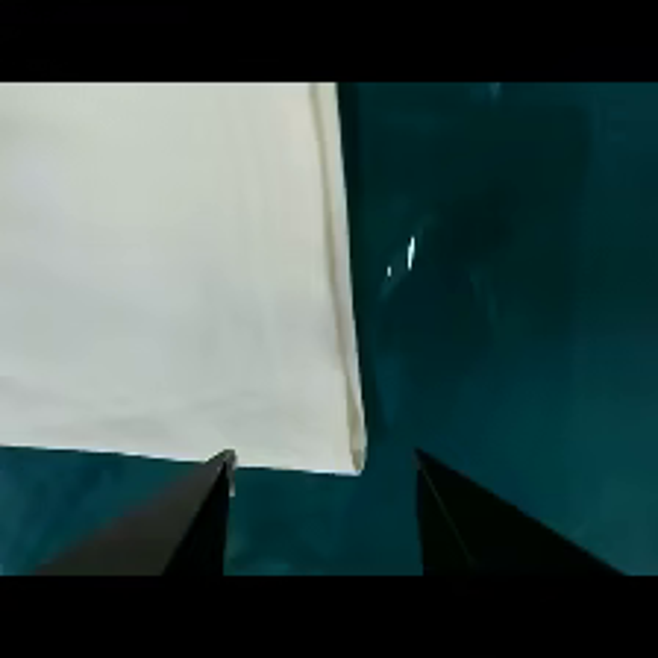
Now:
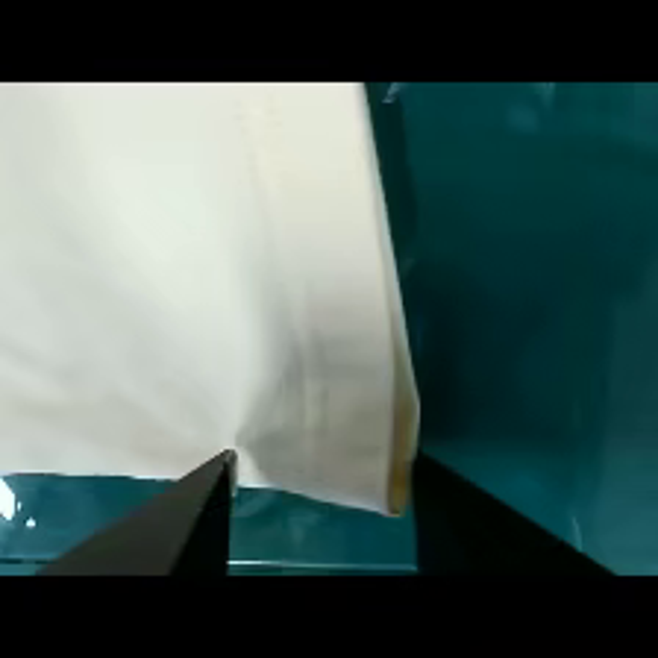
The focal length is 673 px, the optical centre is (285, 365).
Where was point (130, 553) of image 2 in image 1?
on the gripper
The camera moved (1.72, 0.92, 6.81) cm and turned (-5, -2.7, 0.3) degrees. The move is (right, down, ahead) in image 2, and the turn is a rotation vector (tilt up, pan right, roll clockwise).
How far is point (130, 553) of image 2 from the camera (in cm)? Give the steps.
Match in image 1: it moves with the camera, so can't triangulate
Depth ≈ 11.0 cm
